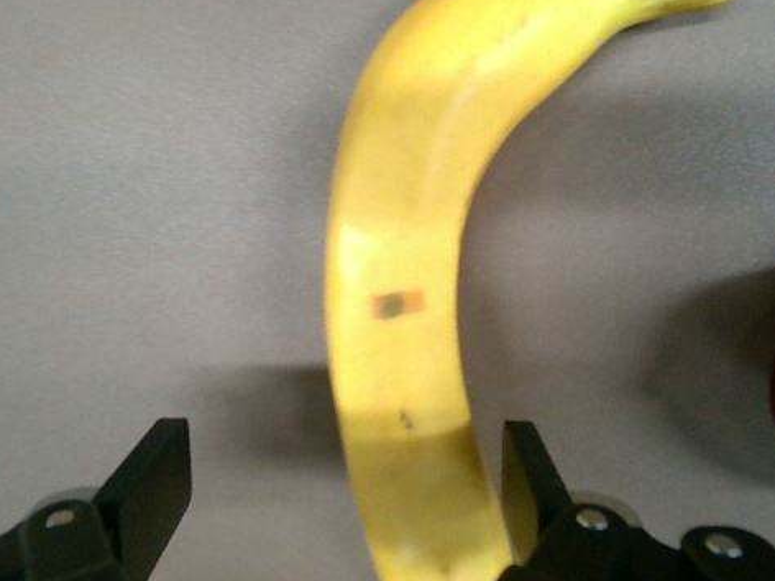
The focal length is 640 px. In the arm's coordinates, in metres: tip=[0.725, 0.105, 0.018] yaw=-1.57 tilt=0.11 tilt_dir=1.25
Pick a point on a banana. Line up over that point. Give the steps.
Banana: at (404, 317)
Going straight down, the gripper lands at: (344, 464)
Gap right in the image ≈ 0.018 m
Gap up in the image ≈ 0.042 m
Image right, in the arm's axes = (cos(yaw), sin(yaw)) = (cos(-1.57), sin(-1.57)) = (0.001, -1.000)
Image up, in the arm's axes = (-sin(yaw), cos(yaw)) = (1.000, 0.001)
Move = gap right · image right + gap up · image up = 0.018 · (0.001, -1.000) + 0.042 · (1.000, 0.001) = (0.042, -0.018) m
Goal = tip + move = (0.725, 0.105) + (0.042, -0.018) = (0.767, 0.087) m
Length of the move = √(0.042² + (-0.018)²) = 0.046 m
Already lined up (within 0.02 m)? 0.046 ≥ 0.02, so no
